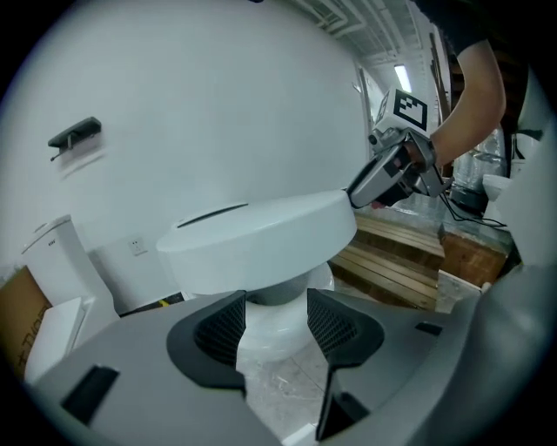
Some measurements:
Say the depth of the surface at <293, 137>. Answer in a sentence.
The z-distance from the camera to the surface at <293, 137> is 83.4 cm.
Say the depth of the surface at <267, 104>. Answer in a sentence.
The z-distance from the camera to the surface at <267, 104> is 66.0 cm.
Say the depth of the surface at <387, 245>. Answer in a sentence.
The z-distance from the camera to the surface at <387, 245> is 72.0 cm.
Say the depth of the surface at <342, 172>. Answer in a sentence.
The z-distance from the camera to the surface at <342, 172> is 128.3 cm.
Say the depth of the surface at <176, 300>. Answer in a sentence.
The z-distance from the camera to the surface at <176, 300> is 63.4 cm.
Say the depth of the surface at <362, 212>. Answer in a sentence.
The z-distance from the camera to the surface at <362, 212> is 114.9 cm.
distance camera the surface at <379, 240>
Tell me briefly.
The depth at the surface at <379, 240> is 77.2 cm.
